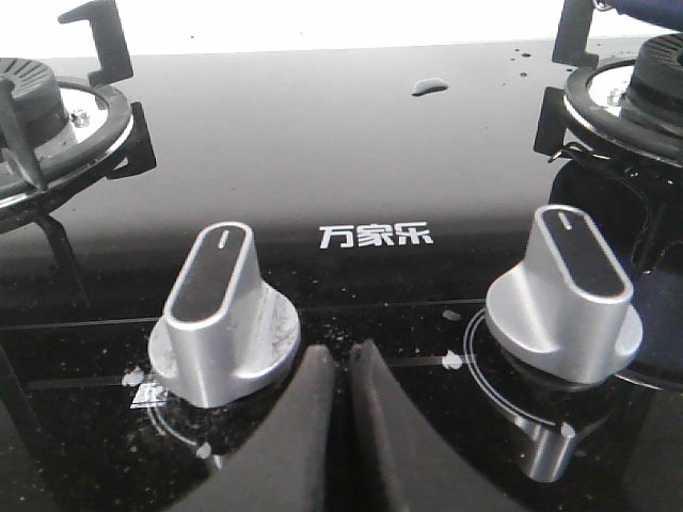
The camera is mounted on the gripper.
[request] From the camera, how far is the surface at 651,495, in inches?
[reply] Looking through the camera, the surface at 651,495 is about 5.1 in away.
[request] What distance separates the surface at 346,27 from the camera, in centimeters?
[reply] From the viewpoint of this photo, the surface at 346,27 is 52.5 cm away.
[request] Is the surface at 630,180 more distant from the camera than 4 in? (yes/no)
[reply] Yes
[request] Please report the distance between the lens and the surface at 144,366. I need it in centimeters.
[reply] The estimated depth of the surface at 144,366 from the camera is 16.9 cm.
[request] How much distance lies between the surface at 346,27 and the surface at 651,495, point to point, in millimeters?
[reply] The straight-line distance between the surface at 346,27 and the surface at 651,495 is 484 mm.
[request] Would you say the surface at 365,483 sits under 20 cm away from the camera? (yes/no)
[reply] Yes
